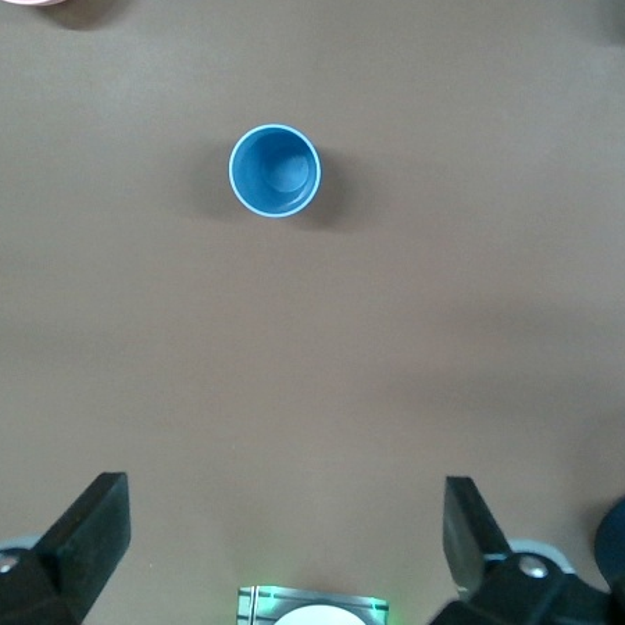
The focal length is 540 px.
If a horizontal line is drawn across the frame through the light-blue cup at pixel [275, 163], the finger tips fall below it.
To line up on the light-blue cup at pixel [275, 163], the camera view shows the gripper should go up.
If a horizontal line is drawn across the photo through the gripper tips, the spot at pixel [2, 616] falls below it.
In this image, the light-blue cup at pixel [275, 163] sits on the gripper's left.
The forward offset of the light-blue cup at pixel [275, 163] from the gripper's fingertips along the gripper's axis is 41.7 centimeters.
